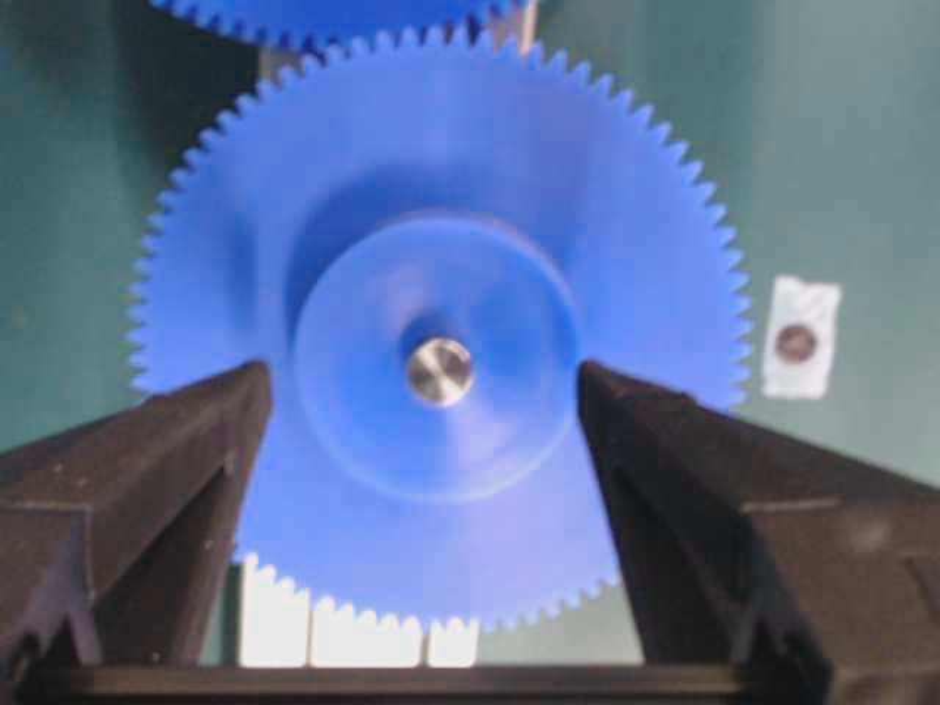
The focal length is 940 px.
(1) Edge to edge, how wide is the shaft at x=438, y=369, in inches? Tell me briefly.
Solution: From the image, the width of the shaft at x=438, y=369 is estimated at 0.5 inches.
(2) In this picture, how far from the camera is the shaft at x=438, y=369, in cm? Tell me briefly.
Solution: In camera coordinates, the shaft at x=438, y=369 has a depth of 17.3 centimetres.
